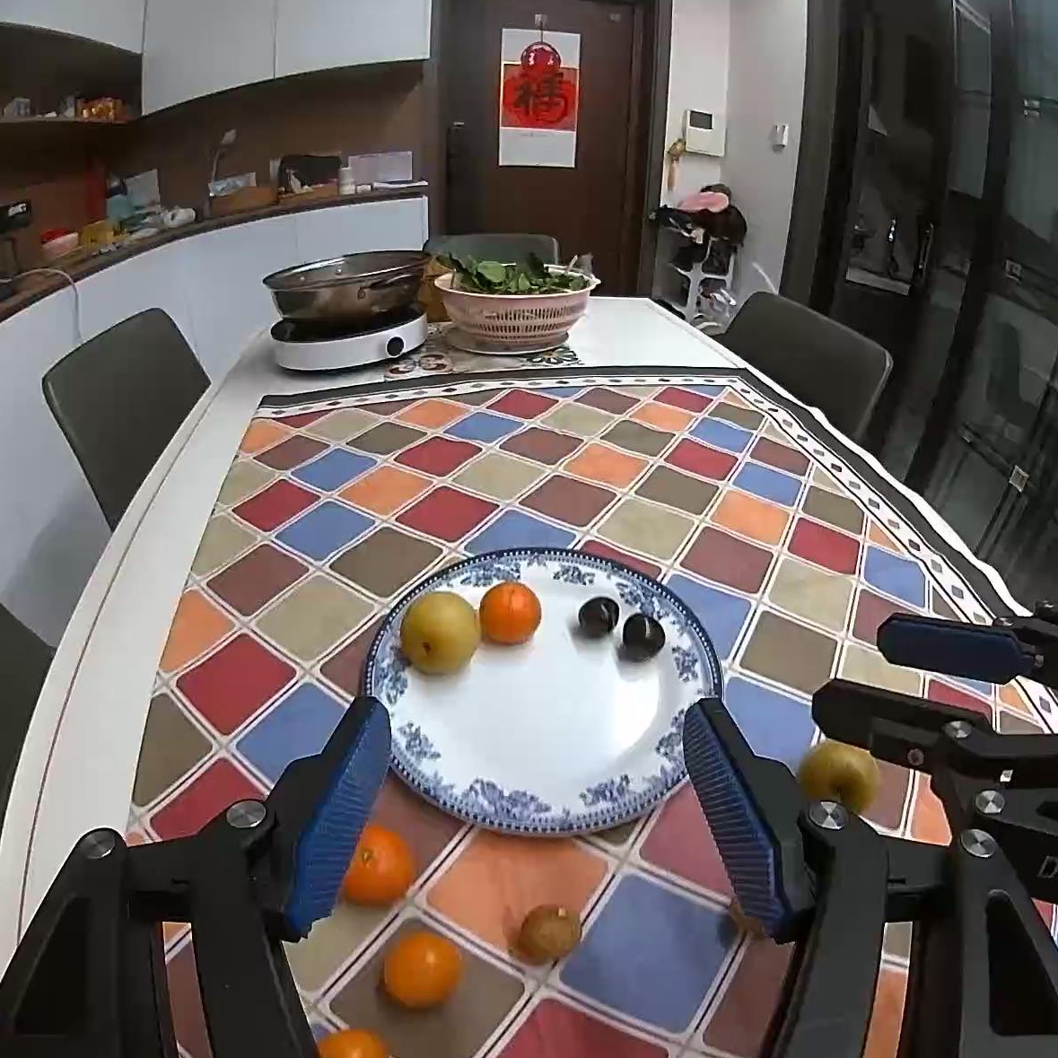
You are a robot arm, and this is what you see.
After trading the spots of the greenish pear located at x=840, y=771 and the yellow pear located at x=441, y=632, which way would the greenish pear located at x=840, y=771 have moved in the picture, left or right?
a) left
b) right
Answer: a
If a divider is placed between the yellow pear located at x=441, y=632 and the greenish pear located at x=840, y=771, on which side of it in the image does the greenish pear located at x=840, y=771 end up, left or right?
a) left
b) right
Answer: b
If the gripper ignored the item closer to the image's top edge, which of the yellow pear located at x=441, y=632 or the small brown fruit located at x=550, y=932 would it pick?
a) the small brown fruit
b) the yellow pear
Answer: a
